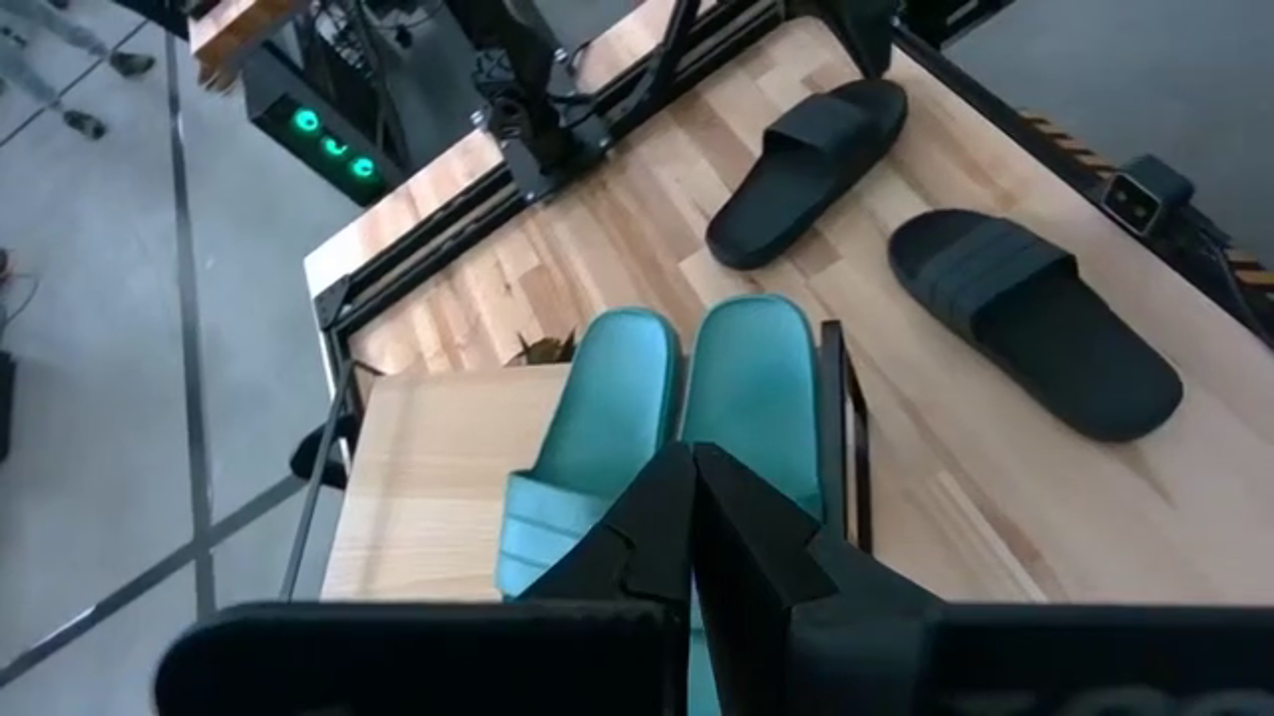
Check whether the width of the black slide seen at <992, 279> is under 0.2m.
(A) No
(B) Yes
B

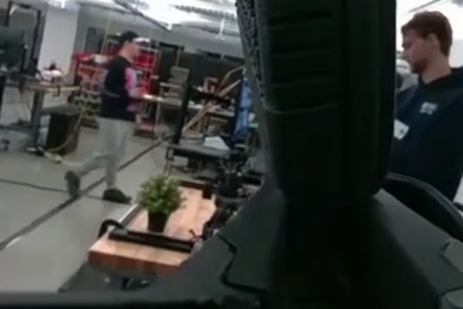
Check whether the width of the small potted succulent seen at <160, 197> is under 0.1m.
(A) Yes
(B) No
B

